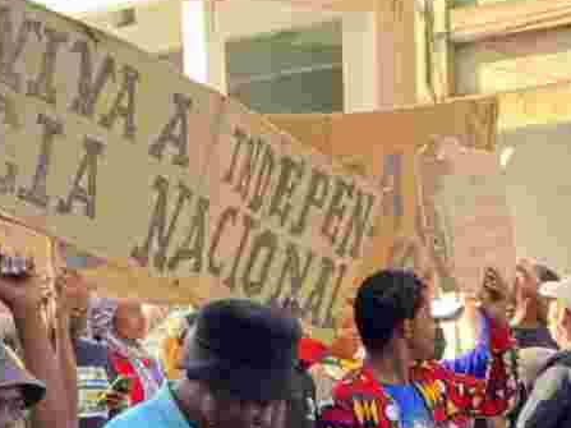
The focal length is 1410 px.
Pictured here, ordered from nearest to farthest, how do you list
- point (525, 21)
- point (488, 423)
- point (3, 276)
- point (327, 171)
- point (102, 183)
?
point (3, 276)
point (102, 183)
point (327, 171)
point (488, 423)
point (525, 21)

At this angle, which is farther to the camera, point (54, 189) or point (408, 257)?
point (408, 257)

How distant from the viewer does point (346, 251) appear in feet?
15.8

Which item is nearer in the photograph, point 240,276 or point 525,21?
point 240,276

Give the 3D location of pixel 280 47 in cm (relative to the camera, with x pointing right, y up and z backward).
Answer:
(-5, 171, -1448)

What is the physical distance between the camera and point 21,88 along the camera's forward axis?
12.5ft

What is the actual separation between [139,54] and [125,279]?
0.79 m

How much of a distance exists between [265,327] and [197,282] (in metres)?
1.14

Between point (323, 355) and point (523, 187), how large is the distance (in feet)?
28.1

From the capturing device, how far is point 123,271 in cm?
451

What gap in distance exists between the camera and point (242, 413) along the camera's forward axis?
3.10m

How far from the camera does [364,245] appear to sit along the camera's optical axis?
16.1 ft

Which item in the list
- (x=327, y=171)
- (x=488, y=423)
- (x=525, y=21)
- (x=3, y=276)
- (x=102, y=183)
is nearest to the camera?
(x=3, y=276)

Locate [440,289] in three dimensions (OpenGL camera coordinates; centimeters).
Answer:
(59, -29, -545)

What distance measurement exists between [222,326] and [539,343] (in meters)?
3.94

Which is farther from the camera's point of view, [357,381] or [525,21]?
[525,21]

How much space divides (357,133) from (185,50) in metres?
6.87

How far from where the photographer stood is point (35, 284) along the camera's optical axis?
3.48 meters

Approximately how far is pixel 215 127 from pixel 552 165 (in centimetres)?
976

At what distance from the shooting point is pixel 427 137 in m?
5.54

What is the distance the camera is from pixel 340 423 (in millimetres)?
3926

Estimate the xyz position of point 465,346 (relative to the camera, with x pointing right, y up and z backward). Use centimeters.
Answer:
(65, -48, -512)

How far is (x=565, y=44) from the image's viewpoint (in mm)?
12142
